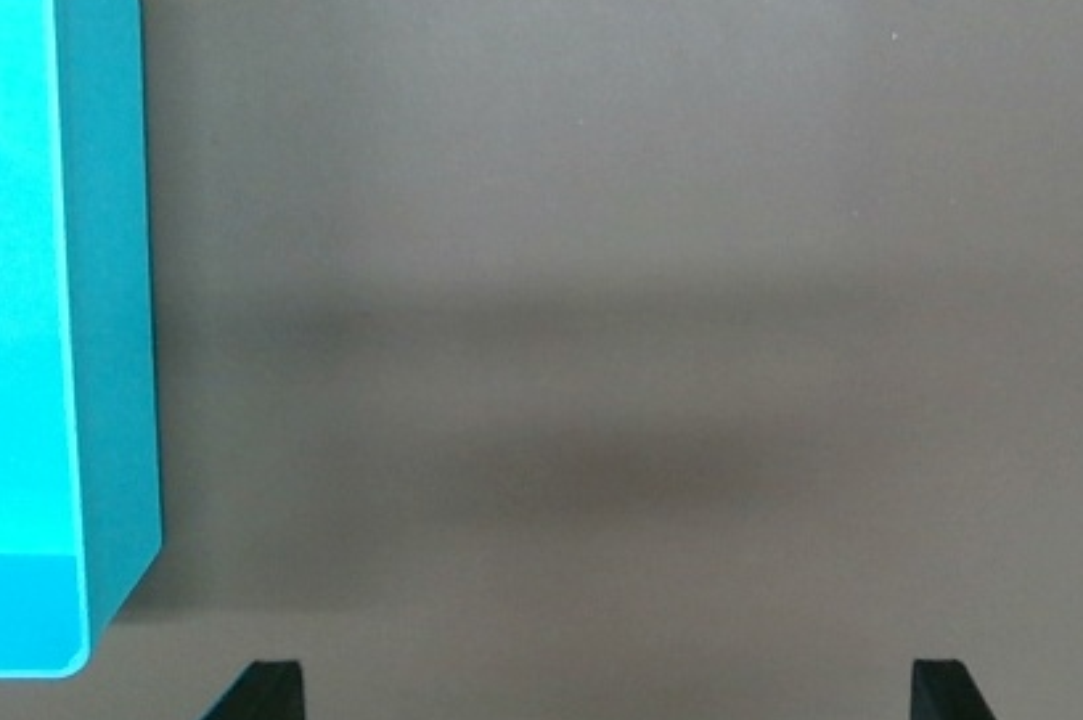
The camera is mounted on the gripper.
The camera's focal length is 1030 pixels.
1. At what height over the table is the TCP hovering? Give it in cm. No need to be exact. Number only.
38
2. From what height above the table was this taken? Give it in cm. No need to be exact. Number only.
53
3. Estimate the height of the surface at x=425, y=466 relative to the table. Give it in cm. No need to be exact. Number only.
0
